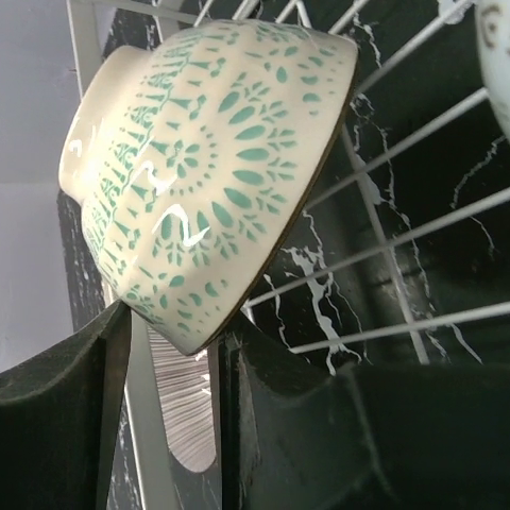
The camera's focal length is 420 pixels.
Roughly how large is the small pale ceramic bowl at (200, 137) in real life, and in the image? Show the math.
Physical span ≈ 8.2 cm
Opposite edges: (120, 297), (258, 21)
Apparent span = √((258 - 120)² + (297 - 21)²) = 309 px
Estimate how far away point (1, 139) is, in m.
0.733
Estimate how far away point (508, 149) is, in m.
0.139
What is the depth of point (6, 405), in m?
0.047
